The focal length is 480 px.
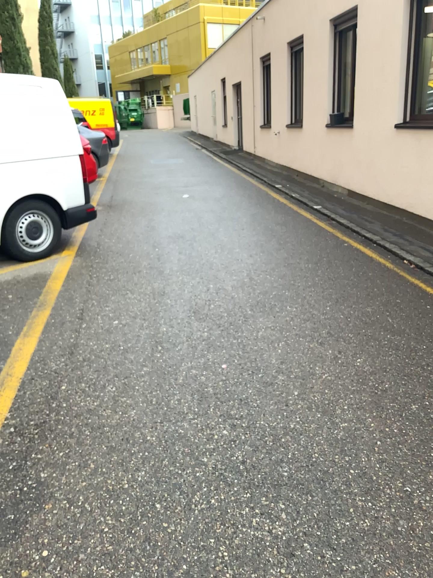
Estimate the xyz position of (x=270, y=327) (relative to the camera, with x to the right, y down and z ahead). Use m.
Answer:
(0.41, 0.33, 3.57)

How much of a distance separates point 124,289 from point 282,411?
88.2 inches

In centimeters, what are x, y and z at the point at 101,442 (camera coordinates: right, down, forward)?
(-55, 77, 234)

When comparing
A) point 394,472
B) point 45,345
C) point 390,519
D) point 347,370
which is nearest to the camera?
point 390,519

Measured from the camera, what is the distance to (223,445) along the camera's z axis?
2.32m

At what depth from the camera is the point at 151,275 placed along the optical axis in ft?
15.4

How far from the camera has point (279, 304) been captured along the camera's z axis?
3.98 m

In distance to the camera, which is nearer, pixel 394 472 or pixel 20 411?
pixel 394 472

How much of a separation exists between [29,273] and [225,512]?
11.6 ft

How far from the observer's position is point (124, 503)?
1971mm

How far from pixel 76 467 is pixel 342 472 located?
3.89 feet

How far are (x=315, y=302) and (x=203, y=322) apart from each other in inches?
39.9

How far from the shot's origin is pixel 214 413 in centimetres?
257

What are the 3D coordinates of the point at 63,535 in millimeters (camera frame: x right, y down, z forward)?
(-578, 956, 1835)

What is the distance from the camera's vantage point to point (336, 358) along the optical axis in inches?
123

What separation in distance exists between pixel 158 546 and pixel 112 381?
1.22 metres

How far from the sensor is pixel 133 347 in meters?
3.29

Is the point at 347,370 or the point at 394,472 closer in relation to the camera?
the point at 394,472

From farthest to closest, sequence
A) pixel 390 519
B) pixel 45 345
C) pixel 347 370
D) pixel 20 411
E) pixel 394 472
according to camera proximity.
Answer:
1. pixel 45 345
2. pixel 347 370
3. pixel 20 411
4. pixel 394 472
5. pixel 390 519

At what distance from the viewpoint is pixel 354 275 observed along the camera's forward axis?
15.4 feet

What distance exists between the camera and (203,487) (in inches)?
81.0

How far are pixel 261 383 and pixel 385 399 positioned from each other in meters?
0.69
